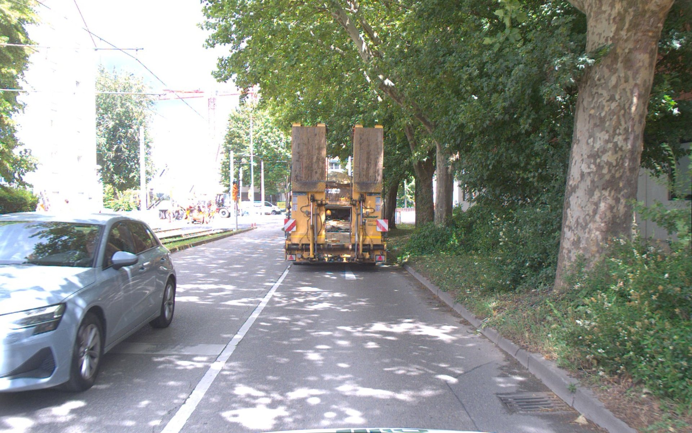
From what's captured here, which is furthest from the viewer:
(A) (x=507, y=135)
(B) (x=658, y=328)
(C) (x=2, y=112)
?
(C) (x=2, y=112)

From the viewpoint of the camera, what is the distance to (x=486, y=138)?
360 inches

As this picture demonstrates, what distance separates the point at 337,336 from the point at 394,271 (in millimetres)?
7719

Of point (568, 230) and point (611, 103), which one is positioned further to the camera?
point (568, 230)

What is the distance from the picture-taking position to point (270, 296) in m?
10.3

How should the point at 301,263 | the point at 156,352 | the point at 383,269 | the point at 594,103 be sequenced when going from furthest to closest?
1. the point at 301,263
2. the point at 383,269
3. the point at 594,103
4. the point at 156,352

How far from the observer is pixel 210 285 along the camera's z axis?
11.4 m

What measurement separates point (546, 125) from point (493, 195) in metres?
2.71

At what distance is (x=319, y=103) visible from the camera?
33834 millimetres

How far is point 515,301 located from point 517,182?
341 centimetres

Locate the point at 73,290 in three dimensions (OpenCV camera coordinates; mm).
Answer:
(-2384, 634, 4984)

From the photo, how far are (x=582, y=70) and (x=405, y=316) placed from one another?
3952mm

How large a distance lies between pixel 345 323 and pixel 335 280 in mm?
4777

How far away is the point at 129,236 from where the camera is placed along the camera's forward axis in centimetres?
639

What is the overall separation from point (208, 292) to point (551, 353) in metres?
6.86

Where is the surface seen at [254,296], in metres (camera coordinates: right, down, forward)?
(-1.72, 1.40, 10.30)

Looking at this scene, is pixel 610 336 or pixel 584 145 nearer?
pixel 610 336

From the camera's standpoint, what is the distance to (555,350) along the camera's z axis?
5.54 m

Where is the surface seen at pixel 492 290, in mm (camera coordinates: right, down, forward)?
(2183, 1143, 9047)

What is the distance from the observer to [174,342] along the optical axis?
662 centimetres

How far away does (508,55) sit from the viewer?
7.83 meters

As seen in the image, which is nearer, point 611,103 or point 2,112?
point 611,103

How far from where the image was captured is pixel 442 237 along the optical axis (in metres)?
16.7
